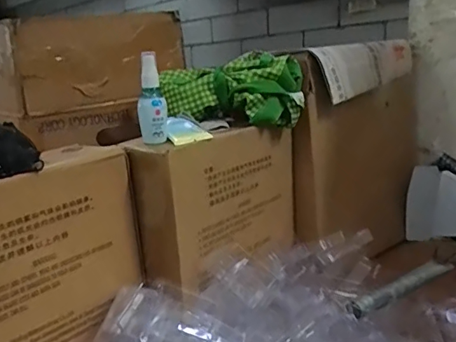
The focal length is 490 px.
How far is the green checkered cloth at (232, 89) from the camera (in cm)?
75.6
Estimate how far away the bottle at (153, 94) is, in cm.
64.9
